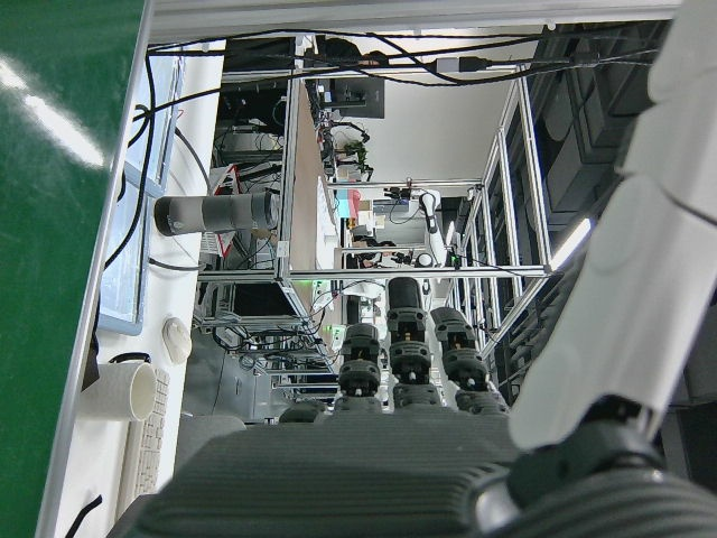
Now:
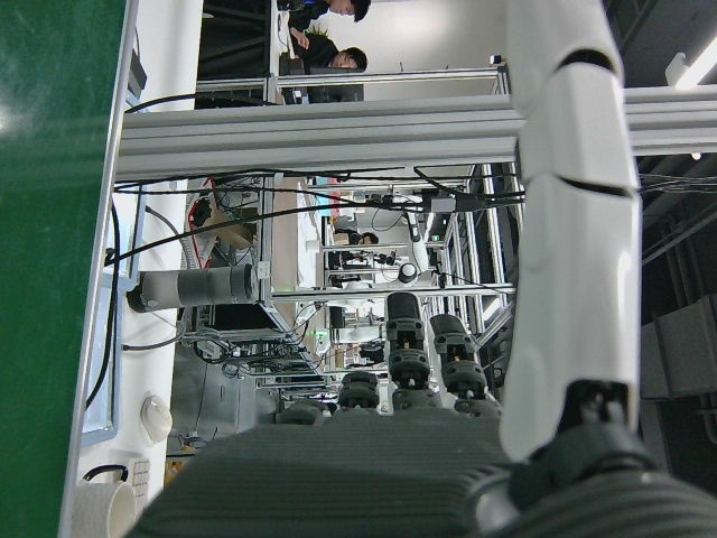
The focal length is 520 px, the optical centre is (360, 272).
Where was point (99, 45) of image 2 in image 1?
out of view
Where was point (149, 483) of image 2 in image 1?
[168, 397]
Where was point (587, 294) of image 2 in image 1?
moved
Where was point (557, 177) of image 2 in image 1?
moved
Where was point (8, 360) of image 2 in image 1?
[72, 39]
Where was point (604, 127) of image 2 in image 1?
out of view
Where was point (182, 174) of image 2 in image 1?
[212, 35]
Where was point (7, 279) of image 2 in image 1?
out of view
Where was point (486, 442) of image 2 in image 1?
on the gripper
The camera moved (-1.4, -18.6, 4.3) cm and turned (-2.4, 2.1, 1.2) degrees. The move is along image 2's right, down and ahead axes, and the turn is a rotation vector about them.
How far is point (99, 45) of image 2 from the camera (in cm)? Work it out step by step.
Match in image 1: out of view, so can't triangulate
Depth by eye ≈ 34.4 cm
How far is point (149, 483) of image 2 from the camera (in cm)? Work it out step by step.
Match in image 1: (168, 397)
Lens distortion: small
Without the rotation = (168, 397) rotated by (2.4, -2.1, -1.2) degrees = (150, 380)
Parallax in y = 380 − 483 = -103 px
Pixels from centre = 380 − 272 = 108 px
Depth = (focal length × move down − pixels from centre × move ahead) ÷ parallax = (520 × (-18.6) − 108 × 4.3) ÷ (-103) = (-9672 − 464.4) ÷ (-103) = -10136.4 ÷ (-103) = 98.4 cm
